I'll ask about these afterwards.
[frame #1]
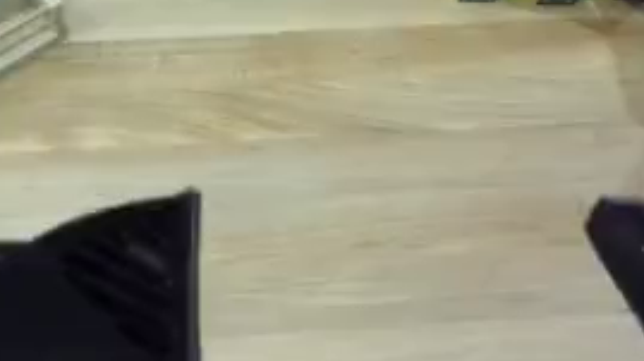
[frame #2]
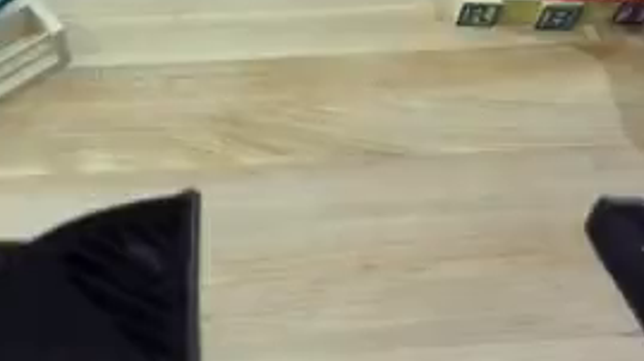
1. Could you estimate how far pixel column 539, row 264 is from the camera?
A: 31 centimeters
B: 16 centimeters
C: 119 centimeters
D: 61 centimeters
D
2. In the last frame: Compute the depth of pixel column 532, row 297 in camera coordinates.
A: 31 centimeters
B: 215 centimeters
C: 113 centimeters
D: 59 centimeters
D
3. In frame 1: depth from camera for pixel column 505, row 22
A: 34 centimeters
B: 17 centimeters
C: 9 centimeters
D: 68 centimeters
D
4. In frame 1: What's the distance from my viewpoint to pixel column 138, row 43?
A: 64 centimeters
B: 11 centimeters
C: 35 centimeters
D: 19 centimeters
A
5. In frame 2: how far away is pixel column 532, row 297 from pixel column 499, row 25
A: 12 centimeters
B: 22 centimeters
B
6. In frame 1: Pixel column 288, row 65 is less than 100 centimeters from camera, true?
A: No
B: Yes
B
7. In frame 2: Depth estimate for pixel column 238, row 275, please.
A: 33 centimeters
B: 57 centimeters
B
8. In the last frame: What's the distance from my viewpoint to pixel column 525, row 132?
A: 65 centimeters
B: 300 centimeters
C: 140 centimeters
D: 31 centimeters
A
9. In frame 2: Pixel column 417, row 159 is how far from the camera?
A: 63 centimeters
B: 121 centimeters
A
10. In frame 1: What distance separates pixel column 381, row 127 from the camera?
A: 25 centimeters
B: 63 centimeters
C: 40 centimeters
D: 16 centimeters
B
